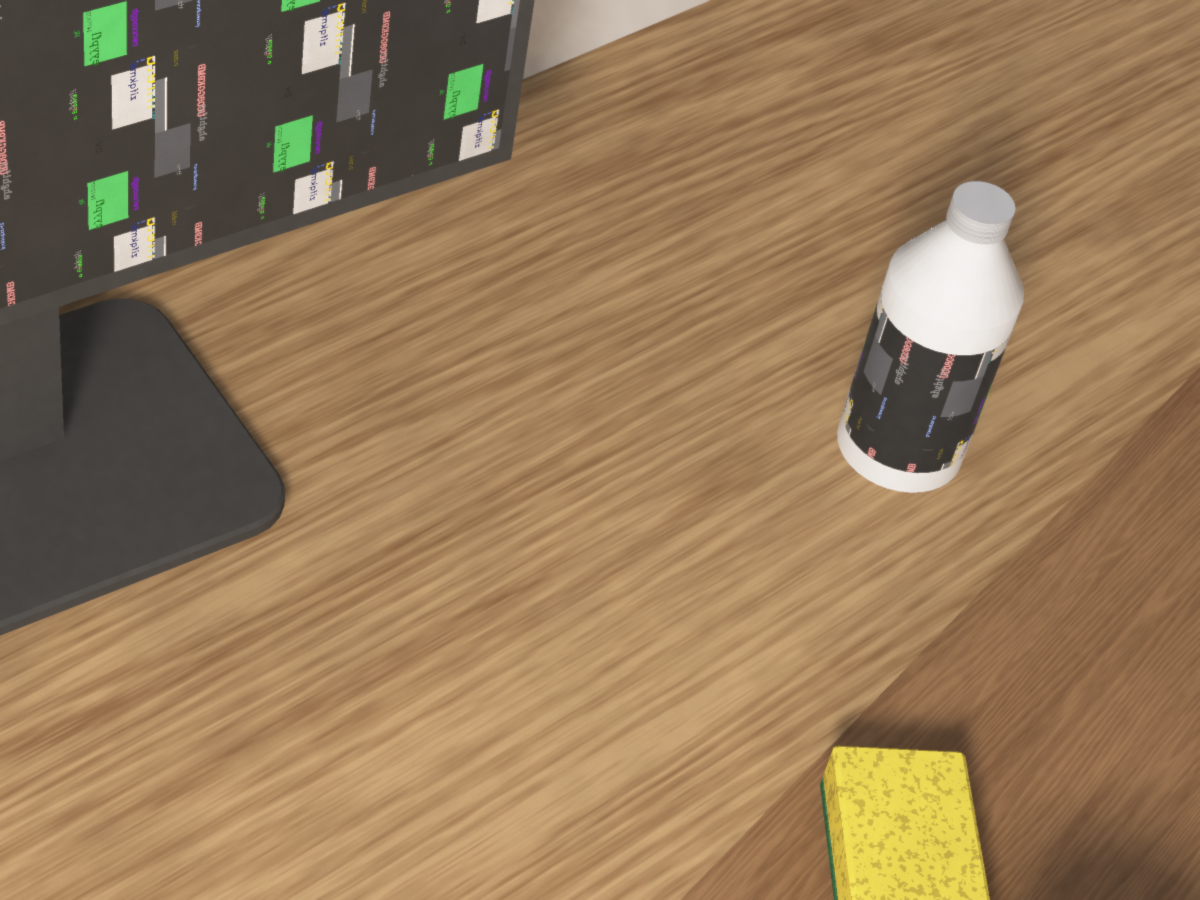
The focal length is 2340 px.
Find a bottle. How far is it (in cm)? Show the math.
Position in the image: (934, 346)
Endpoints: (874, 311), (1001, 359)
Span in pixels = √((1001 − 874)² + (359 − 311)²) = 136 px
True span ≈ 6.6 cm
Distance = focal length × true span / span in pixels = 2340 × 6.6 / 136 = 113.6 cm
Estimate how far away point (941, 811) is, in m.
1.035
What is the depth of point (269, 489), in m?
1.133
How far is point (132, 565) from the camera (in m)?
1.091
